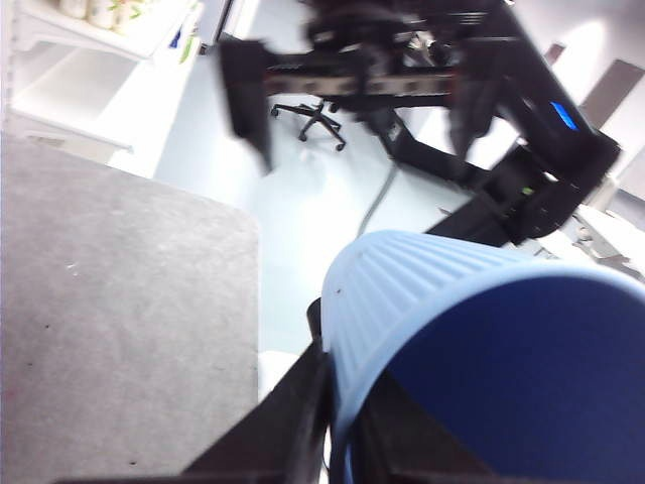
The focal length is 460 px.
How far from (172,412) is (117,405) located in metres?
0.056

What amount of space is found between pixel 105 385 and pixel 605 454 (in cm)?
48.5

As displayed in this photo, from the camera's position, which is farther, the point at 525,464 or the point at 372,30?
the point at 372,30

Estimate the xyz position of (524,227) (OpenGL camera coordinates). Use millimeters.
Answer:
(185, 14, -451)

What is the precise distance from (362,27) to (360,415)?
0.749 ft

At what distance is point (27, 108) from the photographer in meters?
1.362

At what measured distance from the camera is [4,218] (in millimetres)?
607

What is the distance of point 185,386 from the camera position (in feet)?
1.724

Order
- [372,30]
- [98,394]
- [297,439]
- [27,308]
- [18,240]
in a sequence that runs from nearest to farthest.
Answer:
[297,439] → [372,30] → [98,394] → [27,308] → [18,240]

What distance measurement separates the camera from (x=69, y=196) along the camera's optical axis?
2.290 feet

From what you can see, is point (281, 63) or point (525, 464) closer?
point (525, 464)

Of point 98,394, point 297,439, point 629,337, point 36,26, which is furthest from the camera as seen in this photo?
point 36,26

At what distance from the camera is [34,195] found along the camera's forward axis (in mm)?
668

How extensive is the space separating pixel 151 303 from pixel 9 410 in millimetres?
203

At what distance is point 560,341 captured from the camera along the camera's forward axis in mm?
145

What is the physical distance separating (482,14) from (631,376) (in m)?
0.241

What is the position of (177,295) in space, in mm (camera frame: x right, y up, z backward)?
(-217, -75, -631)

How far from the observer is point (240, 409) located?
0.534 m

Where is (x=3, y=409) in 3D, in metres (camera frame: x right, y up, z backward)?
(-0.307, -0.156, -0.422)

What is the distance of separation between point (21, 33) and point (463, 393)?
1550 mm

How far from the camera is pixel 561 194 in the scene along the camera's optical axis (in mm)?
429

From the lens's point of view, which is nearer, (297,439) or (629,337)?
(297,439)

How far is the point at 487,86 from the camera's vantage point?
0.274m
